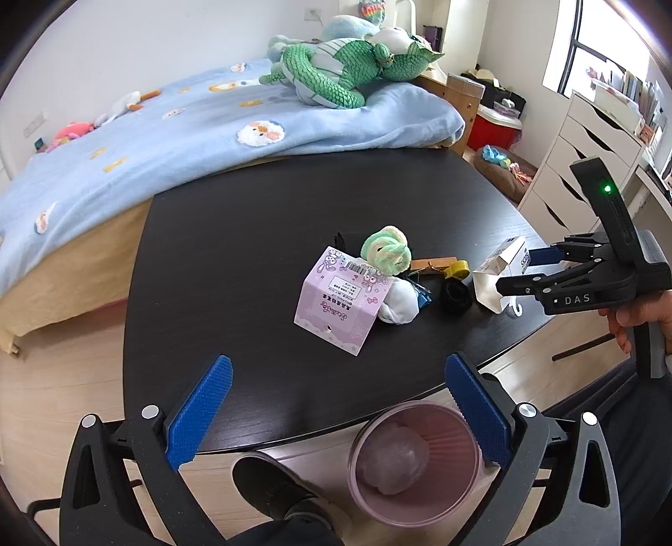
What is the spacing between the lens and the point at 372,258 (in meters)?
0.209

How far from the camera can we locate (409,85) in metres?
0.467

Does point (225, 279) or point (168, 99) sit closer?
point (225, 279)

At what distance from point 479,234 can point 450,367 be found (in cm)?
27.1

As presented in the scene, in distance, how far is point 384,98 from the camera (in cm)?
44.4

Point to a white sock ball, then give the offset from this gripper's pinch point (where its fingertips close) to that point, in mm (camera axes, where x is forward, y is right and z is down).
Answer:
(397,305), offset (86, 50, -17)

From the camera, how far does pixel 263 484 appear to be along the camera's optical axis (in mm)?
377

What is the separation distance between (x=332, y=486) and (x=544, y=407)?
62.8cm

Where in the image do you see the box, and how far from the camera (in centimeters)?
(498, 269), 20.6 centimeters

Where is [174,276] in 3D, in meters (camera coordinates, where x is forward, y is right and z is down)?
(0.251, -0.186, -0.009)

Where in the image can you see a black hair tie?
(454, 294)

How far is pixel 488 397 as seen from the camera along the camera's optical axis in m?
0.074

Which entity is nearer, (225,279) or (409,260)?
(409,260)

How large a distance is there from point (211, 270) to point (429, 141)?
1.471ft

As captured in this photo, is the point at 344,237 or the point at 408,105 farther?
the point at 408,105

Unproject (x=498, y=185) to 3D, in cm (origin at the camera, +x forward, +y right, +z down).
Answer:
(105.9, 80.4, -50.3)

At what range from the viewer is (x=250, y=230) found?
0.294 m

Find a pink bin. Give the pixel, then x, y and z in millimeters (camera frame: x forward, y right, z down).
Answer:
(414, 462), at (432, 157, 373)

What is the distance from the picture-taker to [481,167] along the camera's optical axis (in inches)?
44.09

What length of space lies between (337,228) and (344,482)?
1.666 ft

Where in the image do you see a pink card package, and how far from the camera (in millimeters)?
(340,303), 201 millimeters

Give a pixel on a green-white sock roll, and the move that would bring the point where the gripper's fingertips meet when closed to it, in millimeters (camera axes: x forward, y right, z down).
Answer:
(387, 250), offset (70, 38, -62)

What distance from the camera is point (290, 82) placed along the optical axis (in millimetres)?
471
